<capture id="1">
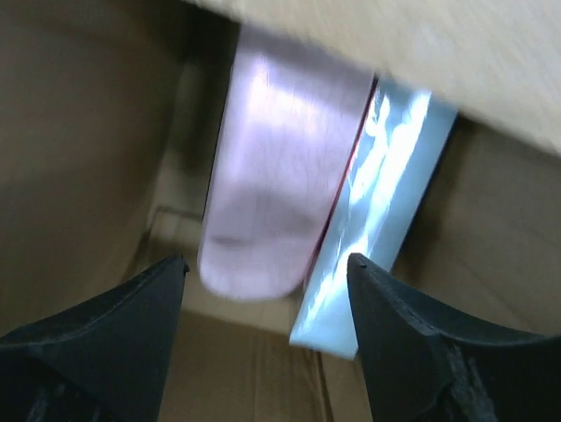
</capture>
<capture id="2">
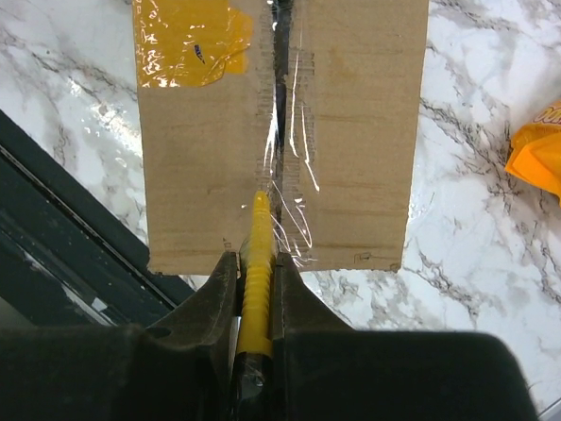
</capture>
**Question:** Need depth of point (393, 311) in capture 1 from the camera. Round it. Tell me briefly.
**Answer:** Depth: 9 cm.

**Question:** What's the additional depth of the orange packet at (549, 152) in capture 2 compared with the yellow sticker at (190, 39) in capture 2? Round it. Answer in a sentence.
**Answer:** Depth difference is 14 cm.

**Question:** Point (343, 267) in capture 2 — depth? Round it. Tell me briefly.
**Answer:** Maybe 22 cm.

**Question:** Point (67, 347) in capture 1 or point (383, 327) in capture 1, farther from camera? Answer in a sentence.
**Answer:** That's point (383, 327) in capture 1.

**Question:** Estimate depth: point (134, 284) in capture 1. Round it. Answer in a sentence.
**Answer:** That's 11 cm.

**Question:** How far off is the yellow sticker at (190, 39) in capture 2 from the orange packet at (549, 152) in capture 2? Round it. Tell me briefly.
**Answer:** approx 32 cm

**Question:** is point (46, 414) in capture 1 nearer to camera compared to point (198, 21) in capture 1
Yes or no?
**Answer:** Yes

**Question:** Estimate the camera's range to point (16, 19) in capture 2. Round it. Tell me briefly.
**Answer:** Somewhere near 36 cm.

